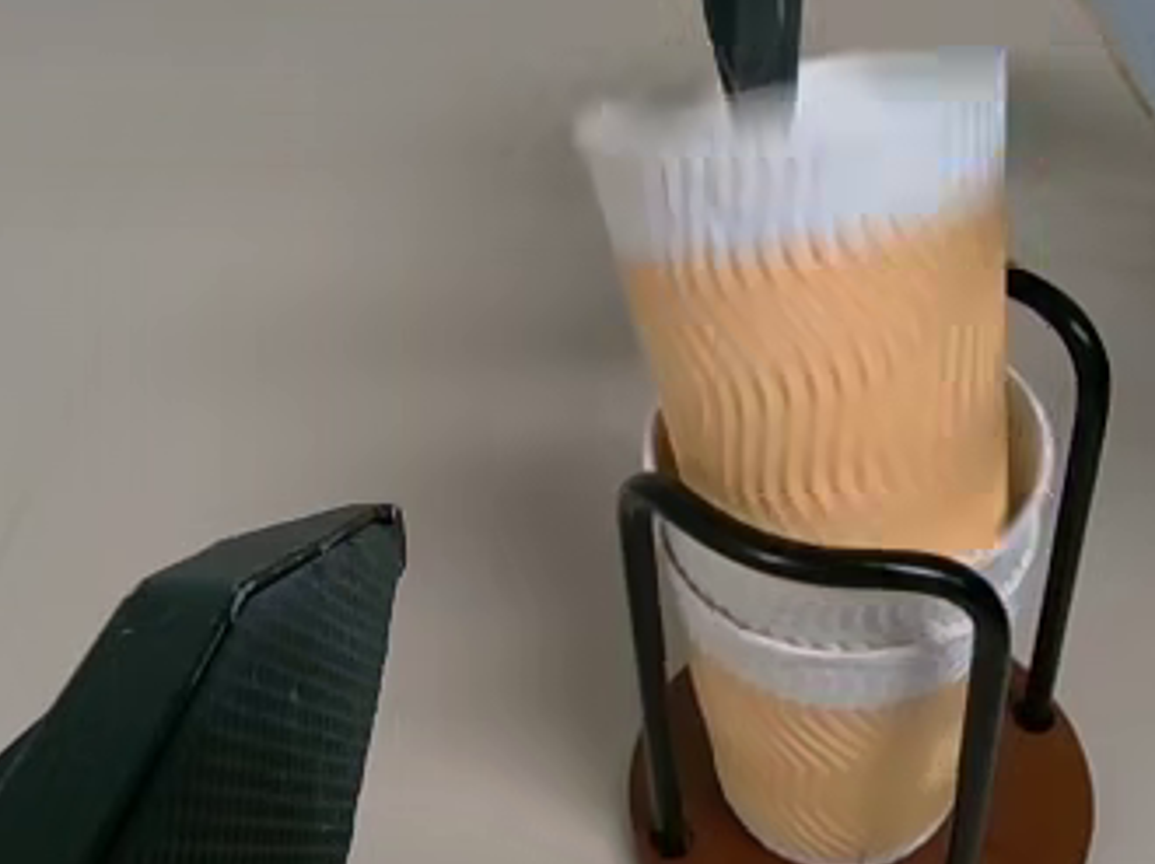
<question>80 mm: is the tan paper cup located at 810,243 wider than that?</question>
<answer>No.</answer>
